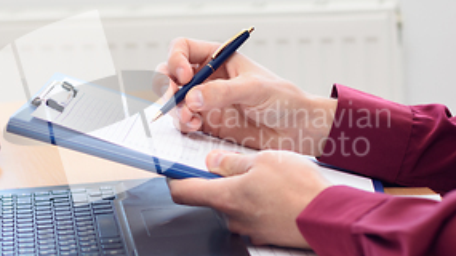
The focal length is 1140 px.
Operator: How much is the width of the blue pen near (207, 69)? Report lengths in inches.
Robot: Roughly 0.4 inches.
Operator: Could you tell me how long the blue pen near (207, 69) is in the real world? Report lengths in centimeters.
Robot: It measures roughly 13.6 centimeters.
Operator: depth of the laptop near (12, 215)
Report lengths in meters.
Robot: That's 0.966 meters.
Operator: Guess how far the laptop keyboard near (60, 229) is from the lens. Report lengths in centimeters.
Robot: Maybe 93.2 centimeters.
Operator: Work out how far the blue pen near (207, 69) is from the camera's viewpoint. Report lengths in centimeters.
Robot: I'd estimate 110.5 centimeters.
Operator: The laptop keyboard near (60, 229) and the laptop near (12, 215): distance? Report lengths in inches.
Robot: Looks like 2.2 inches.
